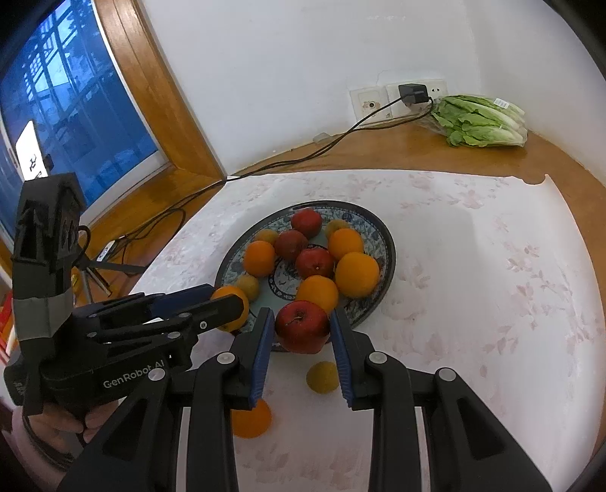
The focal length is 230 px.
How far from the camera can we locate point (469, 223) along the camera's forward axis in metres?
0.198

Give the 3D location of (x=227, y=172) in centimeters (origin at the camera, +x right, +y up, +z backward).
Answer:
(-17.9, 19.3, -50.7)

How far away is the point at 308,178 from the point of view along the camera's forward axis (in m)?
0.367

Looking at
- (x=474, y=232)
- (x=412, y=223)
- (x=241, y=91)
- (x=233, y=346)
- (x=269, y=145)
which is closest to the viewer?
(x=233, y=346)

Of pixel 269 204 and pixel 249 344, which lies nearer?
pixel 249 344

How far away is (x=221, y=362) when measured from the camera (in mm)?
73

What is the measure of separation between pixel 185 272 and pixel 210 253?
0.045 metres

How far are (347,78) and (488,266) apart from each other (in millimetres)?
462

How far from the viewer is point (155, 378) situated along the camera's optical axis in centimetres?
6.1

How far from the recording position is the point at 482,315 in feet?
0.445

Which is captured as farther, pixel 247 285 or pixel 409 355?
pixel 247 285

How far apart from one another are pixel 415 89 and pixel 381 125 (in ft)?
0.404

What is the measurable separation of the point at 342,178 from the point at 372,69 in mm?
313

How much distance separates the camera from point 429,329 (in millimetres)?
149

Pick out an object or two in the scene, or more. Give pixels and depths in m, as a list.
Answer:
- red apple [303, 331]: 0.110 m
- blue patterned plate [383, 242]: 0.201 m
- small yellow fruit [322, 377]: 0.135 m

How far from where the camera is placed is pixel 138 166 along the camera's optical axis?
0.516 m

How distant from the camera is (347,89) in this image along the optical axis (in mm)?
413

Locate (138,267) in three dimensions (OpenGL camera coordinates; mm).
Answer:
(-294, -25, -339)
